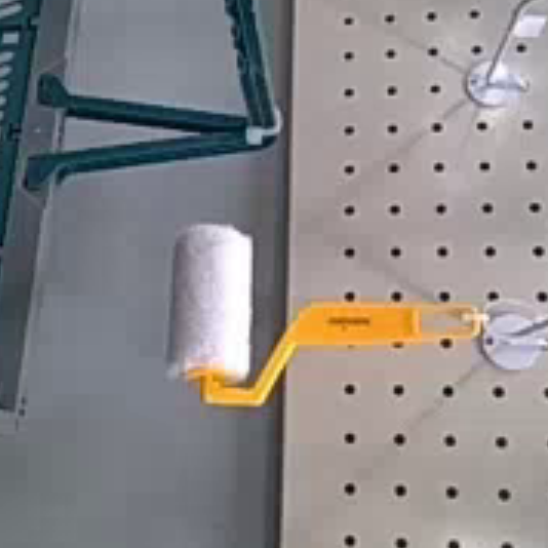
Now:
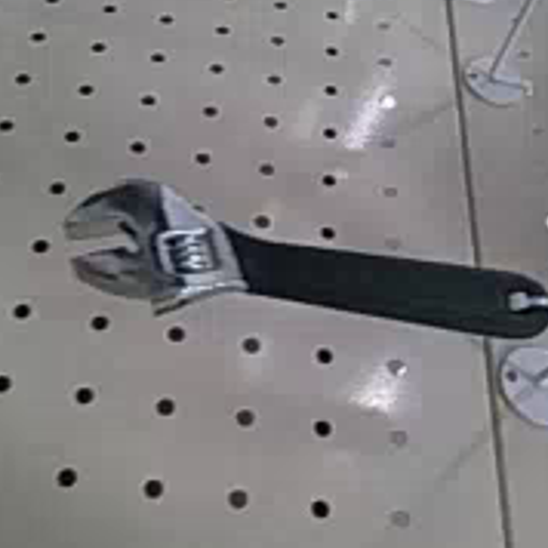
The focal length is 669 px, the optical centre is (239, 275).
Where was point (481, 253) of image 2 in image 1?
out of view
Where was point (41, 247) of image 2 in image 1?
out of view
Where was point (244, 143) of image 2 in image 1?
out of view
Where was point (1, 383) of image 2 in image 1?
out of view
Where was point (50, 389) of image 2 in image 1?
out of view
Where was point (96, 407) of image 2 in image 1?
out of view
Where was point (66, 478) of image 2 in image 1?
out of view
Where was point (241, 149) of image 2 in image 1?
out of view
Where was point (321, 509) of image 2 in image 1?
out of view
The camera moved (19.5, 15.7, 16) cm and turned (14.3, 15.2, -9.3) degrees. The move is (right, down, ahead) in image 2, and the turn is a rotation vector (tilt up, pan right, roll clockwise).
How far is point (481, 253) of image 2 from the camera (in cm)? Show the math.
In image 1: out of view, so can't triangulate
Depth ≈ 29.8 cm
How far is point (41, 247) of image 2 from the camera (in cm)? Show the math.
In image 1: out of view, so can't triangulate
Depth ≈ 26.5 cm
